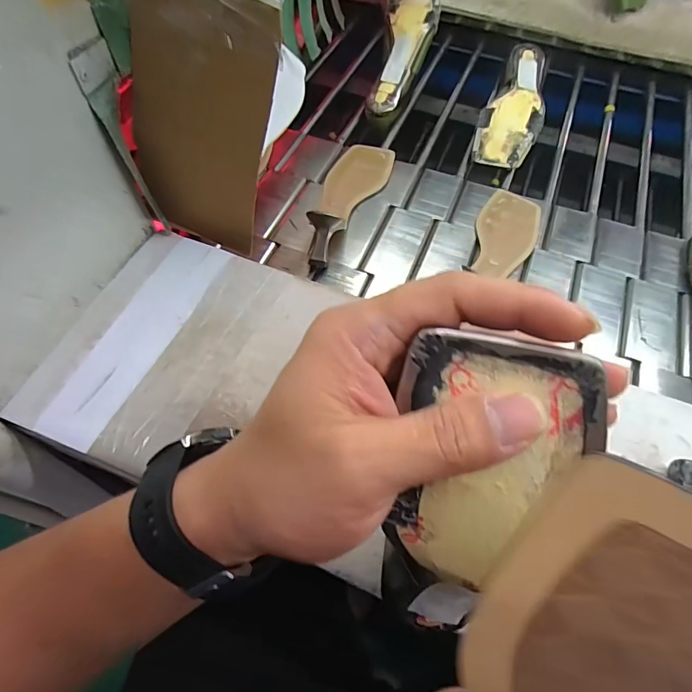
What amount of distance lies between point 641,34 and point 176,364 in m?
0.985

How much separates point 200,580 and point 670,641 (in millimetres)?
159

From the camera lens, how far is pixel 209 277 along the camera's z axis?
0.468 m

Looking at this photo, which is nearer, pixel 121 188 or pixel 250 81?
pixel 250 81

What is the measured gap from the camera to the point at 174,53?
1.241 feet

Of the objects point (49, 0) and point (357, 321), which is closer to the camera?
point (357, 321)

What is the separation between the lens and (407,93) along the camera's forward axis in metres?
0.711

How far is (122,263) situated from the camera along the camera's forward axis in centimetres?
46.9

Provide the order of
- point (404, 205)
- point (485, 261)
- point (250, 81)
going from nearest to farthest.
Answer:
1. point (250, 81)
2. point (485, 261)
3. point (404, 205)

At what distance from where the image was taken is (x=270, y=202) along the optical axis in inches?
24.14

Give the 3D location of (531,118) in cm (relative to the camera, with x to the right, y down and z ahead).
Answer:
(27.3, -33.4, 64.9)

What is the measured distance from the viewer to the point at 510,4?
82.5 cm

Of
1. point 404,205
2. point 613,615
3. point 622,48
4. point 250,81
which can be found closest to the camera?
point 613,615

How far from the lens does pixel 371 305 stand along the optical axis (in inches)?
6.00

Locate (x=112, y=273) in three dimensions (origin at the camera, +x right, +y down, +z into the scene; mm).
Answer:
(-243, -76, 460)

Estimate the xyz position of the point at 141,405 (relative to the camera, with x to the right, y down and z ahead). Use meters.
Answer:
(-0.185, 0.053, 0.399)

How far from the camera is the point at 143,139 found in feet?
1.434

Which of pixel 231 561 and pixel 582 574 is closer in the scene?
pixel 582 574

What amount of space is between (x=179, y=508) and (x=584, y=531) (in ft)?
0.459

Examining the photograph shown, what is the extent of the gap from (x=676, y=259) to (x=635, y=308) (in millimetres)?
126

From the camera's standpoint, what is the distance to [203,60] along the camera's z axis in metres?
0.378

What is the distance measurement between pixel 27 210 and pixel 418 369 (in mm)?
359

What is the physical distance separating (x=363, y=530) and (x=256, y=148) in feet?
1.242
